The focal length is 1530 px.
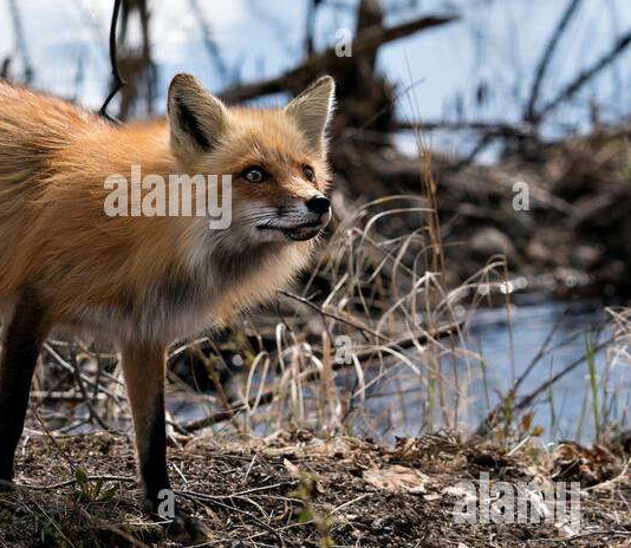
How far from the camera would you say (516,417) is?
7224 mm

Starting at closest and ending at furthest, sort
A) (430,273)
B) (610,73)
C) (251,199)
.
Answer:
(251,199) → (430,273) → (610,73)

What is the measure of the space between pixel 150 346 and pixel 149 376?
101 millimetres

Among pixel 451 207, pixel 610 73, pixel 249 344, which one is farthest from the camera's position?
pixel 610 73

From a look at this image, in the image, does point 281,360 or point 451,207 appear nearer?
point 281,360

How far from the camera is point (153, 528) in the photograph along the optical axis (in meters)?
4.76

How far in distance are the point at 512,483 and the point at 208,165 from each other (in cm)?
173

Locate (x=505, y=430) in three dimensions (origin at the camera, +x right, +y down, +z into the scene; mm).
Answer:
(755, 627, 6229)

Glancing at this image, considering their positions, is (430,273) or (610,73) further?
(610,73)

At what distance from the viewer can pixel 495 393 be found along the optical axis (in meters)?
6.99

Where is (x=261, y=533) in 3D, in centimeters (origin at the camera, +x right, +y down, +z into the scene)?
(-17, 83, 489)

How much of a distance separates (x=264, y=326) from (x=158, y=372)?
11.0ft

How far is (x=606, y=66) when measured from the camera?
1320cm

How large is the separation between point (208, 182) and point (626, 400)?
2995 millimetres

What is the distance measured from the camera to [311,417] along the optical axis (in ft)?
21.4

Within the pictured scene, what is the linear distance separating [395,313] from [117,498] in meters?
3.07

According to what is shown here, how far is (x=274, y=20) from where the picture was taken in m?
13.1

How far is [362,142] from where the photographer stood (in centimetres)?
1061

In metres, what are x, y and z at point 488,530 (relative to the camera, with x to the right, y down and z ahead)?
(0.56, 0.84, 5.09)

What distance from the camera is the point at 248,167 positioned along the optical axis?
460 cm

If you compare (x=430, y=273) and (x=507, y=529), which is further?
(x=430, y=273)

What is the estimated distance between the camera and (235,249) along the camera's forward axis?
477 cm

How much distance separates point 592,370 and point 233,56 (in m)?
6.29
